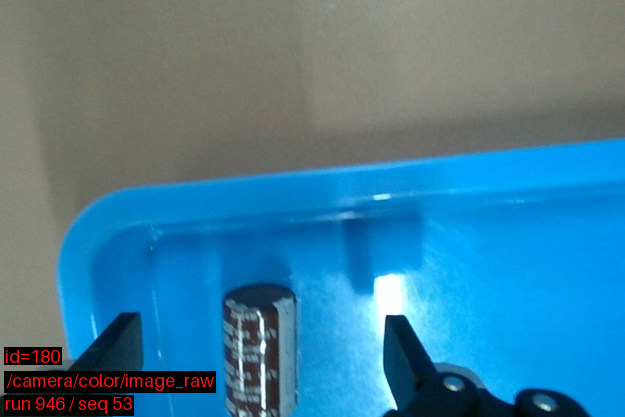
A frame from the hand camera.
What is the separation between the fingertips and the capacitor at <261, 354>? 0.011 m
